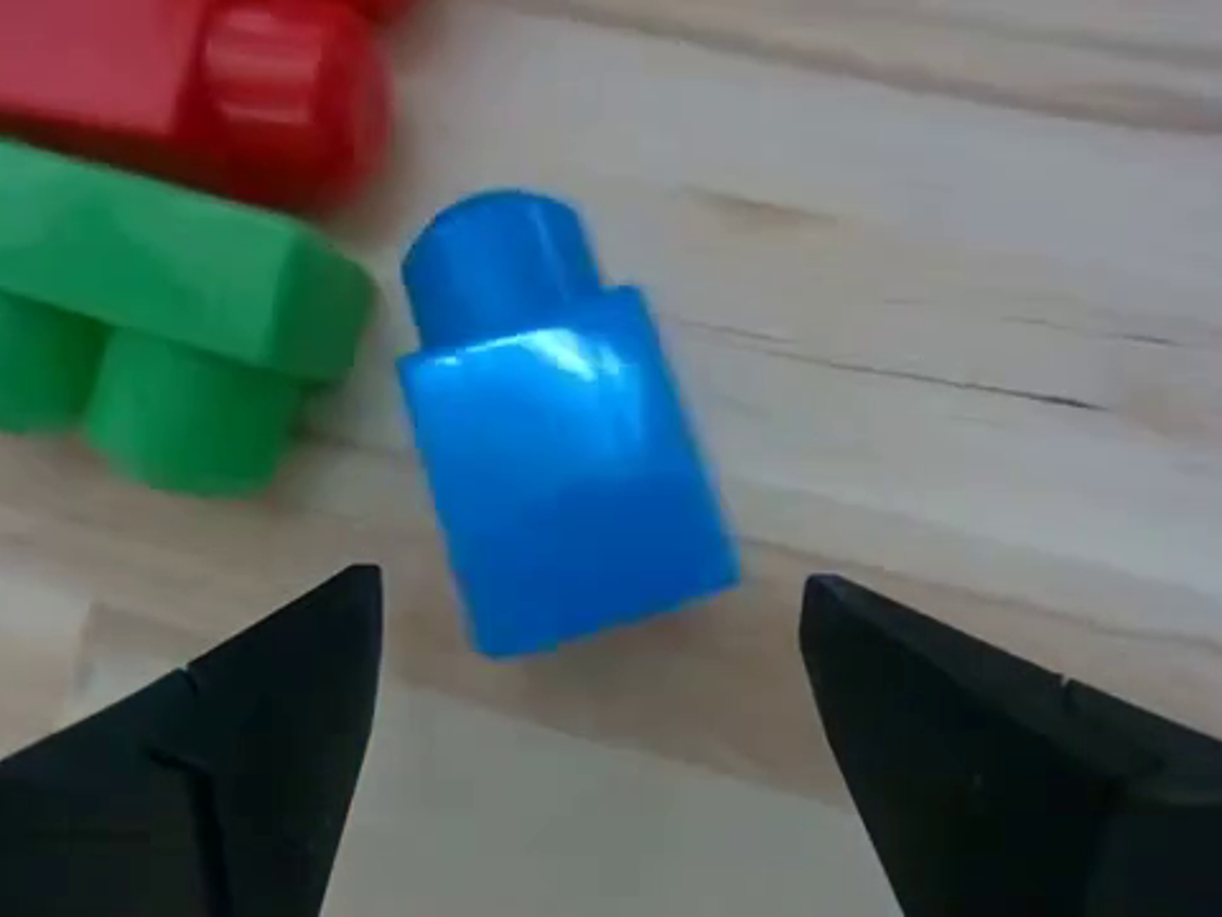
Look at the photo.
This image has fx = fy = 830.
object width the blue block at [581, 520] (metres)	0.032
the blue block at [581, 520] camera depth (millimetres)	97
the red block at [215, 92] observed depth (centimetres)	11.2
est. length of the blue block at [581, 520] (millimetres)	57
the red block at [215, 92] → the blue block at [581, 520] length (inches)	3.0
